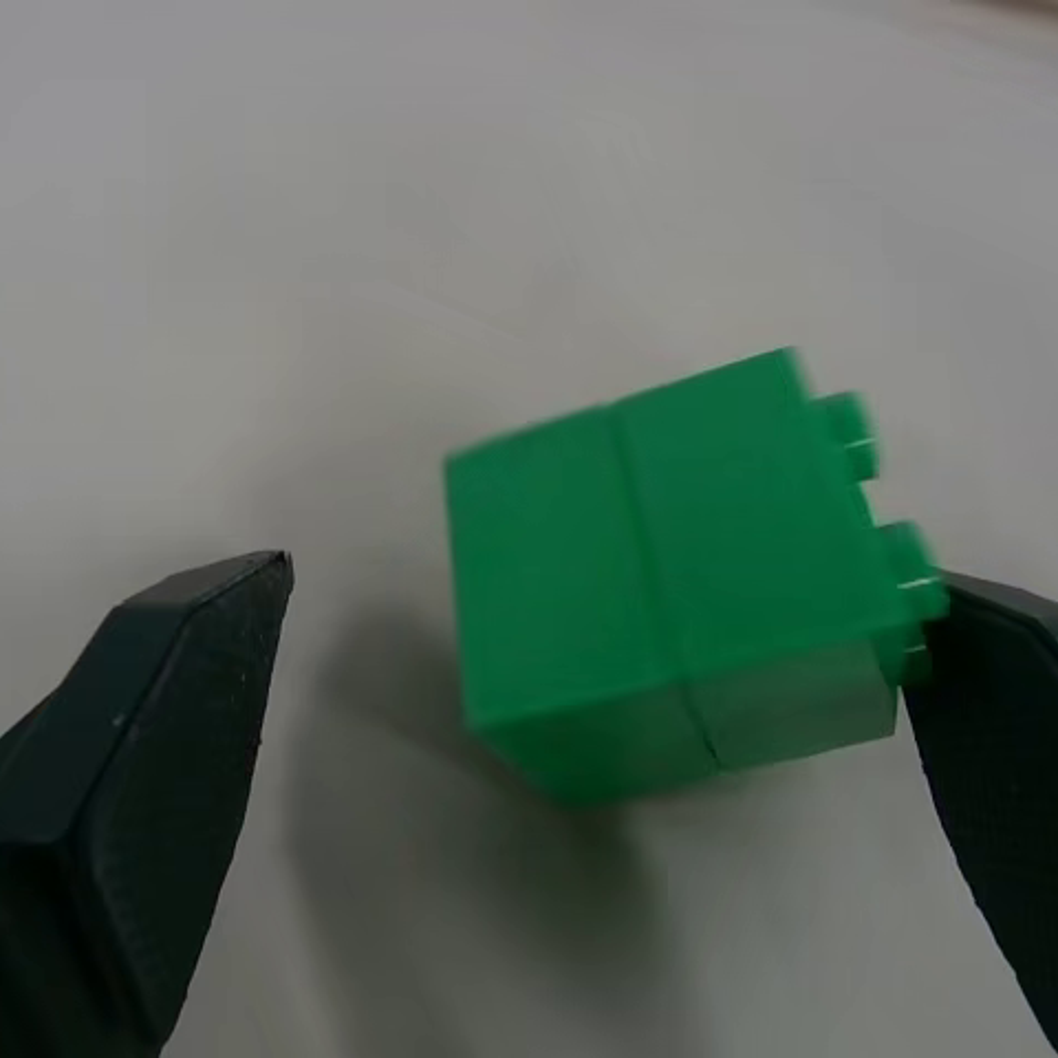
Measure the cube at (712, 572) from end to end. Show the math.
True span: about 4.4 cm
Endpoints: (459, 636), (912, 523)
Span in pixels = sqrt((912 - 459)^2 + (636 - 523)^2) = 467 px
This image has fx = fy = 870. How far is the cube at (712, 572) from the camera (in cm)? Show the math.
Distance from the camera = focal length * true span / span in pixels = 870 * 4.4 / 467 = 8.2 cm
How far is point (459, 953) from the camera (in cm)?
9.5
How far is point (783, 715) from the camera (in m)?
0.087
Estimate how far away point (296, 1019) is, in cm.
8.9
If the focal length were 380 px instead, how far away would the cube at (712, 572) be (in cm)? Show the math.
Distance from the camera = focal length * true span / span in pixels = 380 * 4.4 / 467 = 3.6 cm
